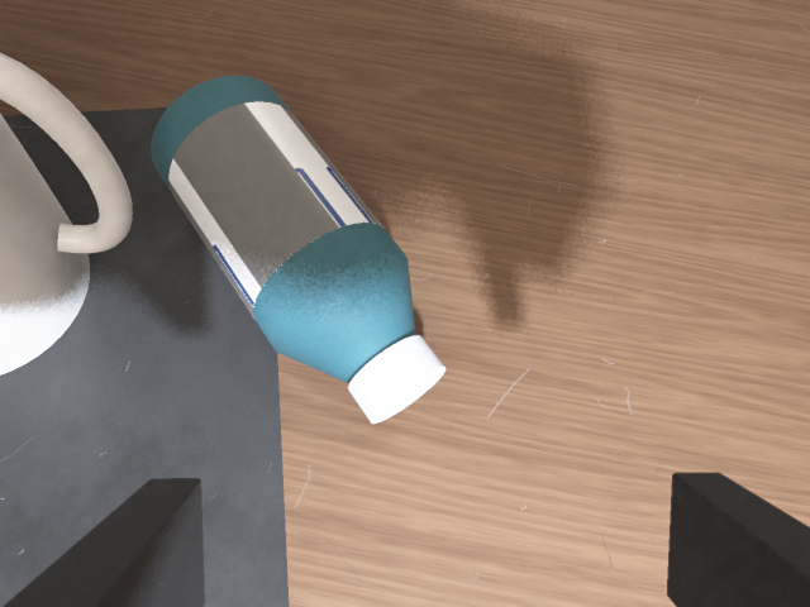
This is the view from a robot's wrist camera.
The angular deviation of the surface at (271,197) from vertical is 81 deg.
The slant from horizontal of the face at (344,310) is 33 deg.
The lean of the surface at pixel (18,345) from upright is 6 deg.
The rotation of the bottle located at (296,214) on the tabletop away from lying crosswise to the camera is 54 deg.
